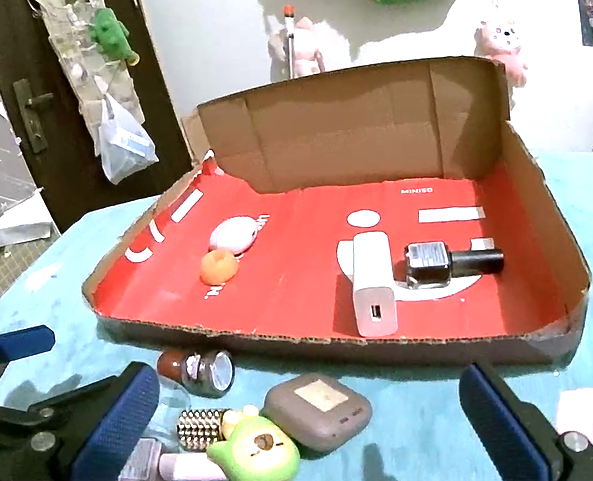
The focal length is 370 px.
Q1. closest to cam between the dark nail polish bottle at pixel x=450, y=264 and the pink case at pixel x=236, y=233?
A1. dark nail polish bottle

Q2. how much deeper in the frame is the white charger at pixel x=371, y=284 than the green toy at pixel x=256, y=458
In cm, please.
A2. 6.0

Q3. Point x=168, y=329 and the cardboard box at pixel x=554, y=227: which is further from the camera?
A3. point x=168, y=329

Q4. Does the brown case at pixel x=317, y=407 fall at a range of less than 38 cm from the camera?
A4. Yes

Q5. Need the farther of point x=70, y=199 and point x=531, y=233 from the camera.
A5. point x=70, y=199

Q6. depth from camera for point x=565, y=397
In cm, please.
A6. 15.3

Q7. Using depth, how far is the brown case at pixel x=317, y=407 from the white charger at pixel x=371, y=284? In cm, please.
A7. 7.9

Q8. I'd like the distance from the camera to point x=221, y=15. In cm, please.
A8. 127.2

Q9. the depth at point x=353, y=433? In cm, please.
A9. 16.7

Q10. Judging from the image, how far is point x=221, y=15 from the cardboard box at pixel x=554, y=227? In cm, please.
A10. 149.6

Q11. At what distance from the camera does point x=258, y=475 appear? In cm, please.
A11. 14.8

